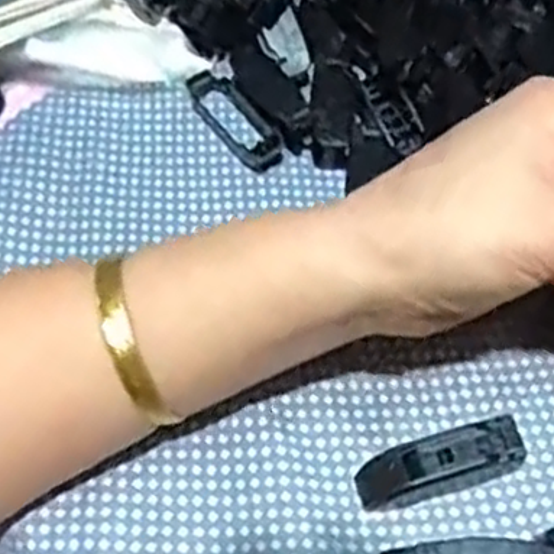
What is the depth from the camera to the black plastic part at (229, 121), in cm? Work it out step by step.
Edges: (194, 74), (275, 165)
Actual size across the line of sight ≈ 5.0 cm
Apparent size = √((275 - 194)² + (165 - 74)²) = 122 px
Focal length ≈ 920 px
Distance = focal length · actual size / apparent size = 920 · 5.0 / 122 = 37.7 cm
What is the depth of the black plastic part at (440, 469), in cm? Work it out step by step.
Edges: (355, 489), (522, 439)
Actual size across the line of sight ≈ 5.8 cm
Apparent size = √((522 - 355)² + (489 - 439)²) = 174 px
Distance = focal length · actual size / apparent size = 920 · 5.8 / 174 = 30.7 cm
